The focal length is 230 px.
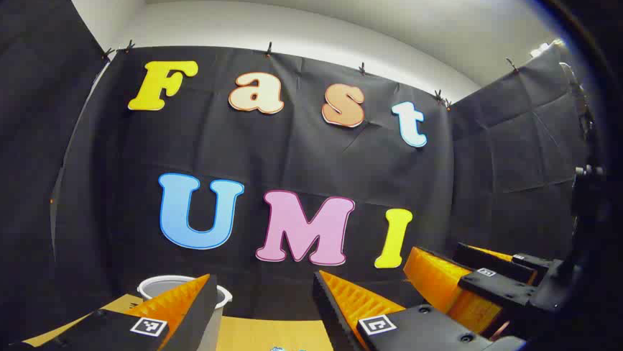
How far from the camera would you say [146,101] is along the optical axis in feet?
2.195

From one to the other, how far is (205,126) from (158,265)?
60.1cm

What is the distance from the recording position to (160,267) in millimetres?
625

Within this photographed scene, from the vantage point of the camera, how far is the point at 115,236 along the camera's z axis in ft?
1.935

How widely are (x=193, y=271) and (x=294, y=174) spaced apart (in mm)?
524

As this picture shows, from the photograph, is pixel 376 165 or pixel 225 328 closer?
pixel 225 328

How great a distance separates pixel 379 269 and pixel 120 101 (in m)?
1.256

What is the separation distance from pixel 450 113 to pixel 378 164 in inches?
17.84

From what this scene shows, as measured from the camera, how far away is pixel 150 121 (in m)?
0.659

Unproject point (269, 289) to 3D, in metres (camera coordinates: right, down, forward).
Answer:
(-0.129, 0.453, 0.705)

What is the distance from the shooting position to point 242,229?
0.701 metres

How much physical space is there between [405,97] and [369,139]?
1.055 feet

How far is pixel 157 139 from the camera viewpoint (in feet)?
2.179

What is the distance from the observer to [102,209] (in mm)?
583

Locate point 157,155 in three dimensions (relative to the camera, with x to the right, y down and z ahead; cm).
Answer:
(-52.8, -8.6, 66.1)

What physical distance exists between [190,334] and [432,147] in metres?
0.955

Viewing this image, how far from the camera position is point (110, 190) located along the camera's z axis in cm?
59.9

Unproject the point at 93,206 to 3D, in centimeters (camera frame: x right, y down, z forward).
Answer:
(-81.3, 13.6, 57.2)

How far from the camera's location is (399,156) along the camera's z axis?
849 mm
